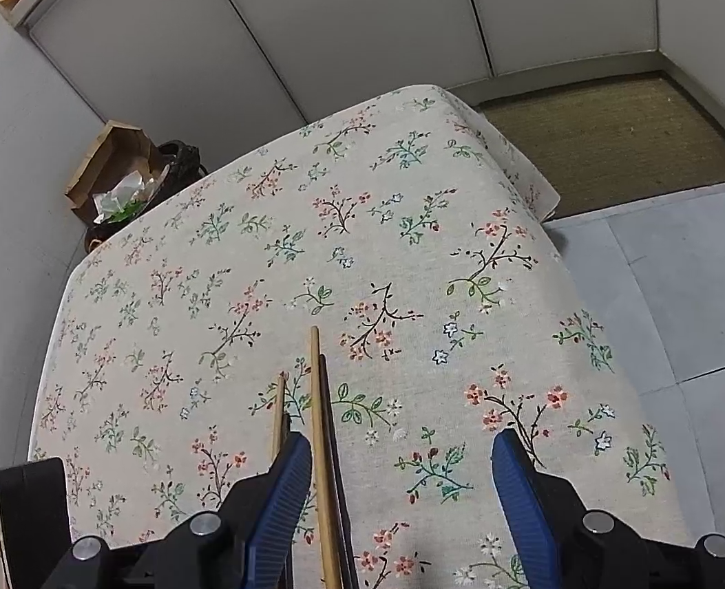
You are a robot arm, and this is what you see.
Operator: At what distance from the camera does the spot at pixel x=379, y=287 appear? Use millimeters.
Robot: 286
Operator: What depth would a depth sensor at the camera report for the spot at pixel x=355, y=443? Use millimeters.
Robot: 234
Operator: Find which of the spot at pixel x=339, y=10 and the spot at pixel x=396, y=70 lies farther from the camera.
Robot: spot at pixel x=396, y=70
Operator: How far away from the viewer does the spot at pixel x=312, y=519 sit? Use millimeters.
Robot: 219
Operator: Estimate the camera's range to the spot at pixel x=483, y=537. Use millimeters.
Robot: 176
Operator: How far does the spot at pixel x=368, y=68 lie from the point of view of this shot? Use millimeters.
Robot: 765
Operator: What's the straight distance from the spot at pixel x=355, y=443 over to the spot at pixel x=483, y=537? Use millimeters.
Robot: 91
